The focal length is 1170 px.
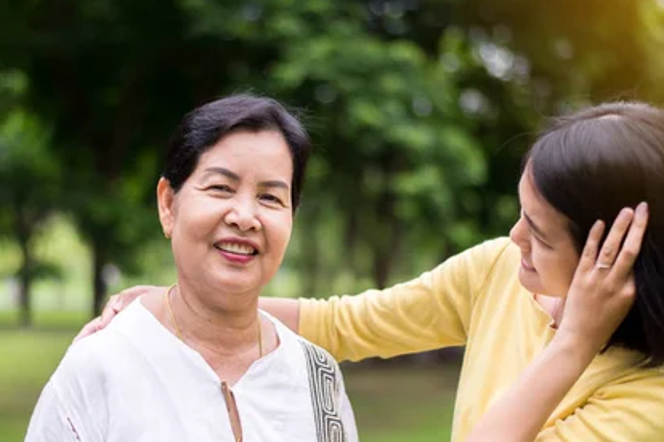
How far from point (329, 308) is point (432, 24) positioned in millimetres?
13770

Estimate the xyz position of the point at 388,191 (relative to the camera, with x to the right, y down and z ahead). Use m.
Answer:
(0.84, -0.44, 17.27)

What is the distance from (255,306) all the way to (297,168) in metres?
0.28

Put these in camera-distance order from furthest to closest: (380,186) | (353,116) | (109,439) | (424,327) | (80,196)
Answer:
1. (380,186)
2. (80,196)
3. (353,116)
4. (424,327)
5. (109,439)

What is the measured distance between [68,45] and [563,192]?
43.9 feet

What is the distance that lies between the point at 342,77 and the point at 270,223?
10.6 meters

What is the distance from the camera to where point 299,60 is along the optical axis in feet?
41.0

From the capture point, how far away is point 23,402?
60.2ft

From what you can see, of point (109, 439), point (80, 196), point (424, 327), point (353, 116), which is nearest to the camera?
point (109, 439)

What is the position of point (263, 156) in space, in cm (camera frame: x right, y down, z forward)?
(-13, -12, 217)

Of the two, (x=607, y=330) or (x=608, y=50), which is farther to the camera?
(x=608, y=50)

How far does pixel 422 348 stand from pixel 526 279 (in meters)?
0.59

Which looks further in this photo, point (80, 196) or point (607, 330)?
point (80, 196)

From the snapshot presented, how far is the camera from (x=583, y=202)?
203 centimetres

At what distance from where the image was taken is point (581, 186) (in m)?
2.02

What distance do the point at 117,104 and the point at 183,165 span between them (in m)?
13.9

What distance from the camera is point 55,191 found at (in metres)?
14.8

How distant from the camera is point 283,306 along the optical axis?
2.76 m

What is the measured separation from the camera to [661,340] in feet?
6.61

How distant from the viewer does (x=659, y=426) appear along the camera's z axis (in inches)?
79.7

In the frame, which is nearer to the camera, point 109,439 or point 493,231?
point 109,439

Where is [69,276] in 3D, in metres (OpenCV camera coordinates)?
(-12.44, 2.62, 55.25)

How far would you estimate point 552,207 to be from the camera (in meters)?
2.07
